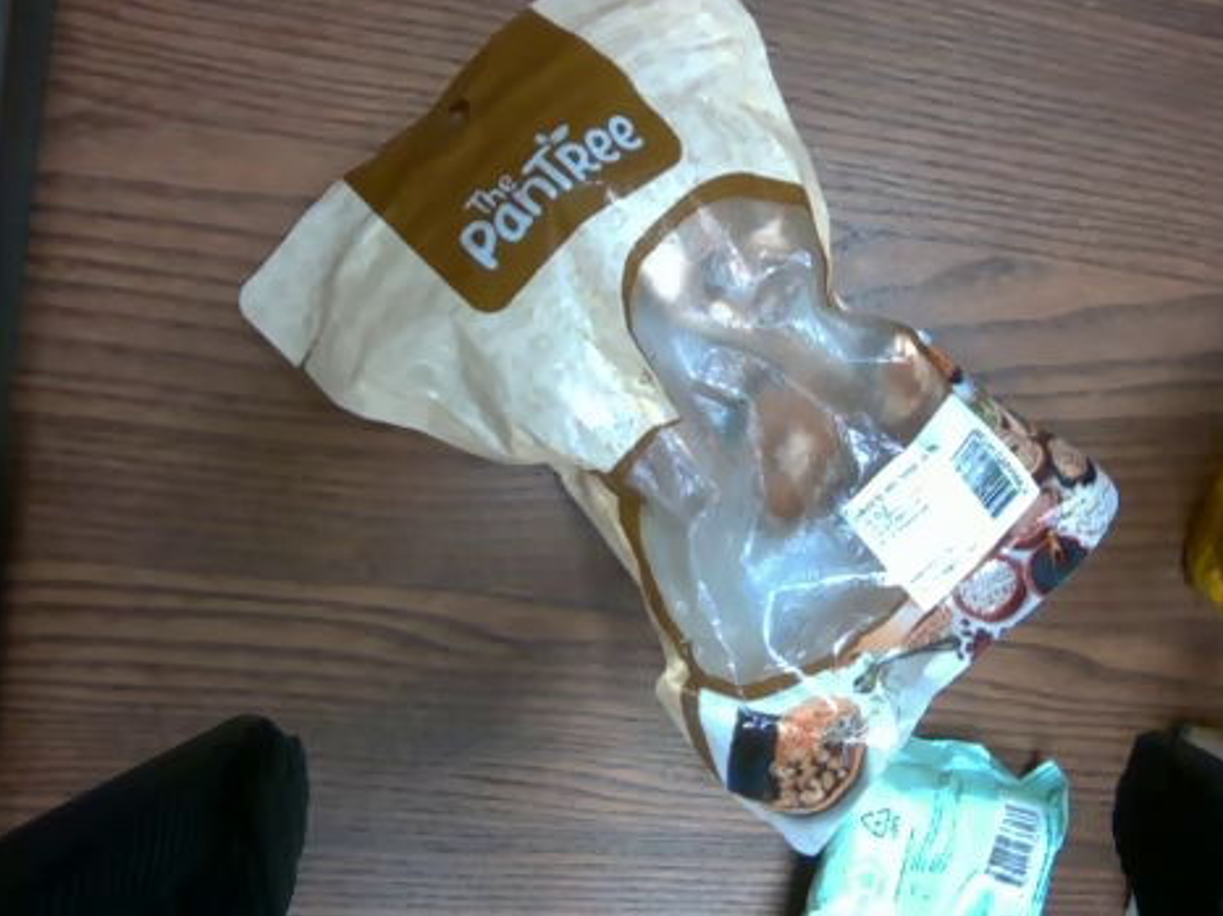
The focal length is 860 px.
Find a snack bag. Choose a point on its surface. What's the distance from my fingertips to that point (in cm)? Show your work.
Where the fingertips would meet: pixel (695, 767), depth: about 9.5 cm
Snack bag: pixel (623, 360), depth: about 20.7 cm
Ahead = object depth - fingertip depth = 20.7 - 9.5 = 11.2 cm
Right of the fingertips: about -1.9 cm
Down from the fingertips: about -5.9 cm
Straight-line distance = sqrt(ahead^2 + right^2 + down^2) = sqrt(11.2^2 + (-1.9)^2 + (-5.9)^2) = 12.8 cm
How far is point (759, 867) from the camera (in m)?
0.27
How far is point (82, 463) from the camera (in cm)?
23.0
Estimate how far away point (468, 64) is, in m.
0.23
